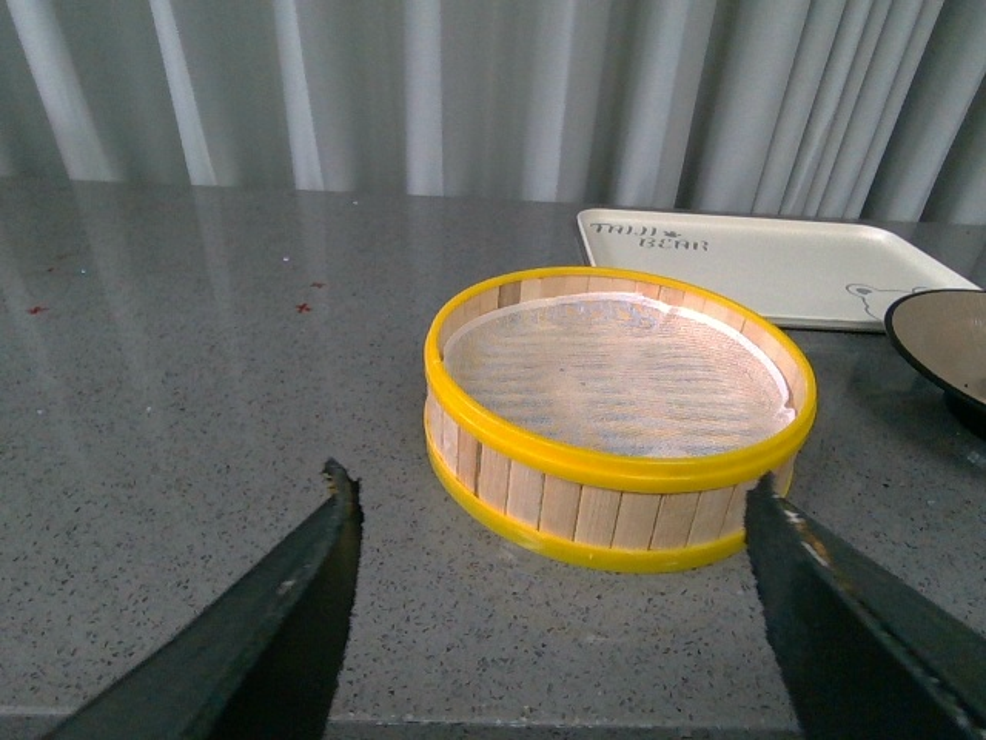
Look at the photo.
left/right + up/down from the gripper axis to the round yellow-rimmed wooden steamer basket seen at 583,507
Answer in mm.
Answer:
33mm to the right; 121mm down
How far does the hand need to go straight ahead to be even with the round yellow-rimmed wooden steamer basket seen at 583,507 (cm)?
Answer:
13.6cm
